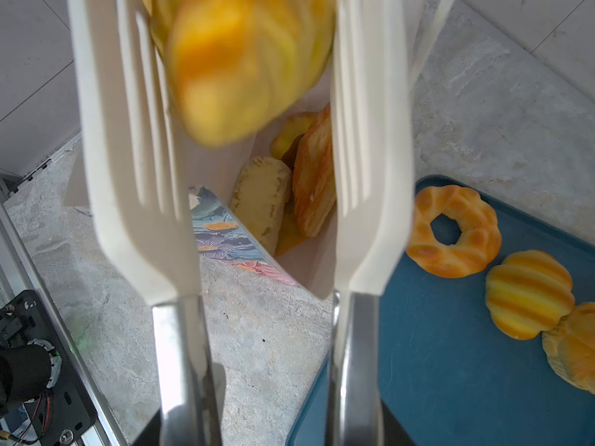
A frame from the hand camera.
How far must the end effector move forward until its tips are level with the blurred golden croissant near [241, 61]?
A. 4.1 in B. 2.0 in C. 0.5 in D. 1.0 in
D
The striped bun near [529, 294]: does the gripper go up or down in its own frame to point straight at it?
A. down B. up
A
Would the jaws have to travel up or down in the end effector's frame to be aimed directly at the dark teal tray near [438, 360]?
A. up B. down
B
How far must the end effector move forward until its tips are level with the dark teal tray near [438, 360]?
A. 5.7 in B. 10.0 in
A
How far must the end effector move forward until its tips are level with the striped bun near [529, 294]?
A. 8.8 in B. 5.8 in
B
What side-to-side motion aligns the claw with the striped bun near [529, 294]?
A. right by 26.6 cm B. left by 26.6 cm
A
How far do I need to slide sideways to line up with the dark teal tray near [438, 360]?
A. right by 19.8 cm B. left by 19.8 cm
A
